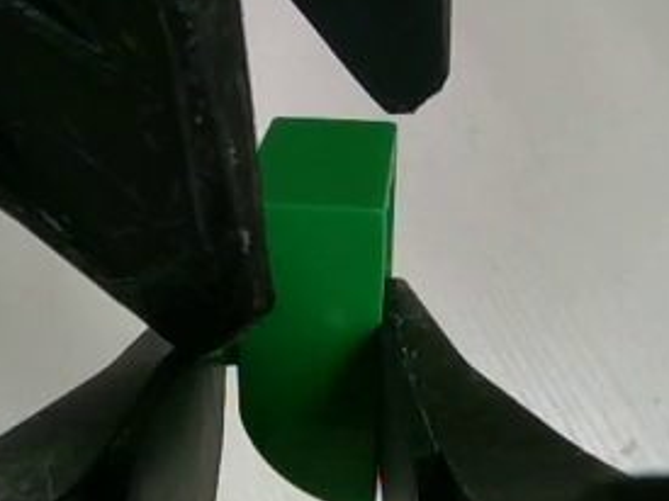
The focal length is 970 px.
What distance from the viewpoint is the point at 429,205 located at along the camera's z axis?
0.360 m

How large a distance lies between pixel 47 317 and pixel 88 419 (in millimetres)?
268

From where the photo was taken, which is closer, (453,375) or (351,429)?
(453,375)

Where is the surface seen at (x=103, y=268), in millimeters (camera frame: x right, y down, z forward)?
(-26, 2, 108)

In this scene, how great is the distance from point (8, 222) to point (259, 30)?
0.120m

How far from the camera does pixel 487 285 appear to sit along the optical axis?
35.5 cm

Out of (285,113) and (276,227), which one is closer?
(276,227)

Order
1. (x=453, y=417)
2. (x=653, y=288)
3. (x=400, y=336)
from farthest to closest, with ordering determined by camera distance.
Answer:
1. (x=653, y=288)
2. (x=400, y=336)
3. (x=453, y=417)

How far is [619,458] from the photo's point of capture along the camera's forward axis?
343 mm

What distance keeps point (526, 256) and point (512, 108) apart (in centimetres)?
5.8

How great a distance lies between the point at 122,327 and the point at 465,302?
12.4 centimetres

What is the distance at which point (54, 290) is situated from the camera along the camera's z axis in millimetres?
350

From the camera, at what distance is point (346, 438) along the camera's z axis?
13.5cm

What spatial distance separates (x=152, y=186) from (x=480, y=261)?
269mm

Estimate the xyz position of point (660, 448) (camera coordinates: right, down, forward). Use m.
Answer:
(0.115, 0.070, 0.344)

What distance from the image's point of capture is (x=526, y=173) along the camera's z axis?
364mm

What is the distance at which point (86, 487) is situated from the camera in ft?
0.245

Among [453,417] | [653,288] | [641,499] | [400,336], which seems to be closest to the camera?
[641,499]

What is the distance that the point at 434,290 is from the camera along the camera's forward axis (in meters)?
0.354

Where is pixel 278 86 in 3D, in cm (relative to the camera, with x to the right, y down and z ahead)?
(-2.1, -6.3, 36.8)

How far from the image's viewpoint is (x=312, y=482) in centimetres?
14.0

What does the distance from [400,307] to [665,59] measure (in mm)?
287

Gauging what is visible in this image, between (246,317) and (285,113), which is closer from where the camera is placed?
(246,317)
